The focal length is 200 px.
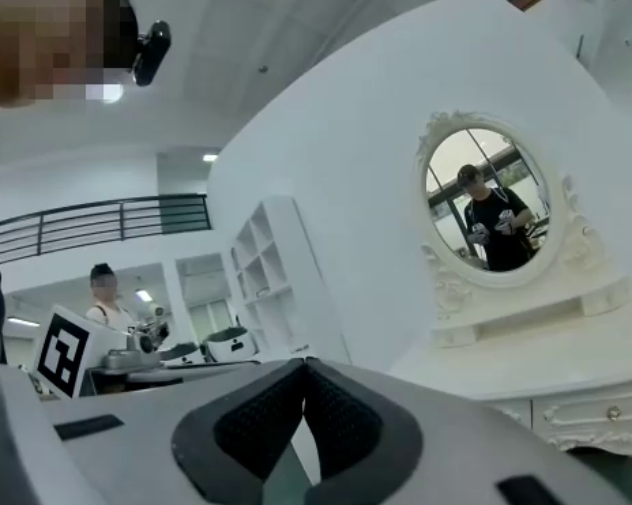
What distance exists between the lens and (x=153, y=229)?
2.87 meters

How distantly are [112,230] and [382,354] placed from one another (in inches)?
156.48

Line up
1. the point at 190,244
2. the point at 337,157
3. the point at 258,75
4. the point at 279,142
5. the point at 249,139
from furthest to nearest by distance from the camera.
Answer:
1. the point at 258,75
2. the point at 190,244
3. the point at 249,139
4. the point at 279,142
5. the point at 337,157

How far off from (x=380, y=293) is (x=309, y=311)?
468 mm

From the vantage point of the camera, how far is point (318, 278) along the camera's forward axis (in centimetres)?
139.1

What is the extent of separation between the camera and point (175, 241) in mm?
2896

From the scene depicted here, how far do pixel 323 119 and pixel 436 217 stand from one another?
89.8cm

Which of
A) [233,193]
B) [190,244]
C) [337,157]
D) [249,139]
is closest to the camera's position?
[337,157]

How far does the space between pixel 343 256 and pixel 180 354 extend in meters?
2.06

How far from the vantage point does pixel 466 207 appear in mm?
713

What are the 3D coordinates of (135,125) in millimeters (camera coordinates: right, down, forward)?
(-3692, -2679, 2976)

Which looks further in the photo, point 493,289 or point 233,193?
point 233,193

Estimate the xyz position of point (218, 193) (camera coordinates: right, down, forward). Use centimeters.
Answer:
(-148.9, -91.1, 290.1)

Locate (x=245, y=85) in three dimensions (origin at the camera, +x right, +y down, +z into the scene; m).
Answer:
(-1.448, -3.607, 3.551)

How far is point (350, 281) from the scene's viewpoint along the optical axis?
3.967 ft

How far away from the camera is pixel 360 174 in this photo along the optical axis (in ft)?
3.41

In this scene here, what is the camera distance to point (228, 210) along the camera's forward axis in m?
2.65

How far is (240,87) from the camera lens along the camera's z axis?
3566mm

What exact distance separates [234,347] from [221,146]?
13.449ft

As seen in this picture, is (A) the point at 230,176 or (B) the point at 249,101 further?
(B) the point at 249,101

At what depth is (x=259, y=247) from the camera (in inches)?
59.70

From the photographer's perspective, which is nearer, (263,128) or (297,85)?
(297,85)

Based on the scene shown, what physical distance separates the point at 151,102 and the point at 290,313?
4.89 metres
